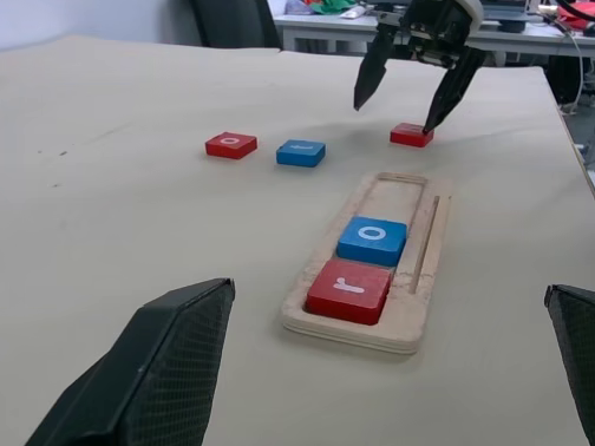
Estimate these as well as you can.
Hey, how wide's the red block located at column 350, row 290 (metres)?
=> Best guess: 0.031 m.
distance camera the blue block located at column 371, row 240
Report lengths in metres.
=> Roughly 0.223 m from the viewpoint.
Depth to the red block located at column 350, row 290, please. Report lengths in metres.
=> It's 0.187 m away.
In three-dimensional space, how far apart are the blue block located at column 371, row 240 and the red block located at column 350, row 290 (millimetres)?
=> My estimate is 43 mm.
